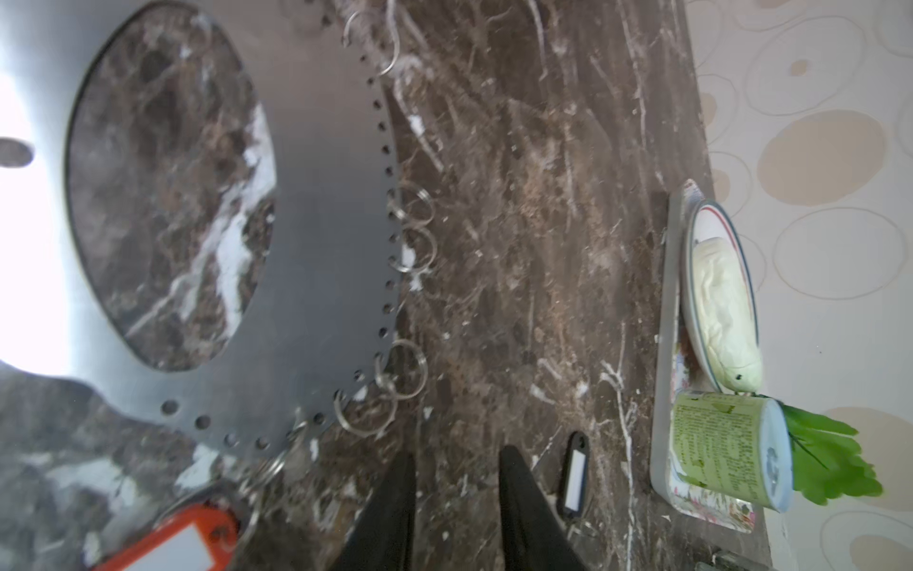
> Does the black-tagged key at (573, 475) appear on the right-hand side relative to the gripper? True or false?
True.
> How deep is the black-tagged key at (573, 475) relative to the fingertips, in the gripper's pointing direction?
Around 6 cm forward.
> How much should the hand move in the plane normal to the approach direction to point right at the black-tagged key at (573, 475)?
Move the gripper 7 cm right and 10 cm down.
